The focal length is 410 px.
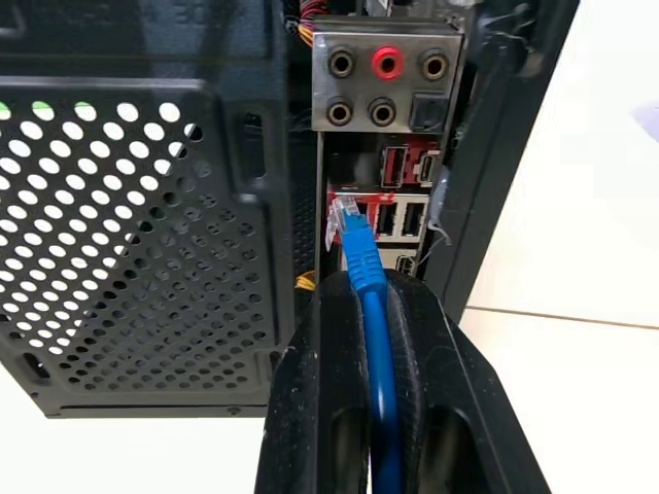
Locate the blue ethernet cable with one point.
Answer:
[362,270]

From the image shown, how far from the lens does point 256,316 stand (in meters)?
0.16

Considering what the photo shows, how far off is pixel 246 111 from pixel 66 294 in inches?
3.85

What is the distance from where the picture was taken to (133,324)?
6.29 inches

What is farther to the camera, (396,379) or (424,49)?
(424,49)

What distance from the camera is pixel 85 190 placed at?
4.77 inches

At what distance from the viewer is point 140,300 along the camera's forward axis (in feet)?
0.50

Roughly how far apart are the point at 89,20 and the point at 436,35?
0.08m

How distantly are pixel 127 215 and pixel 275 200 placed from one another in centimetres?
4.7

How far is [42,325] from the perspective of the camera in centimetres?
15.6

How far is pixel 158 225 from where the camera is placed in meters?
0.13

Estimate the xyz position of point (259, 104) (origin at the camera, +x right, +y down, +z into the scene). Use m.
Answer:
(-0.018, -0.039, 0.111)

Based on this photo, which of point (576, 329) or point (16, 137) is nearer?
point (16, 137)

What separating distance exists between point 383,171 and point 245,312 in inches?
3.06

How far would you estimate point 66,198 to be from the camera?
0.12 m

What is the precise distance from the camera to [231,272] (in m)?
0.15

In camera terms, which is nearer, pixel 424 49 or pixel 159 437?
pixel 424 49

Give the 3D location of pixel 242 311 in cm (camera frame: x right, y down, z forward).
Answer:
(-3.2, 2.6, 16.0)
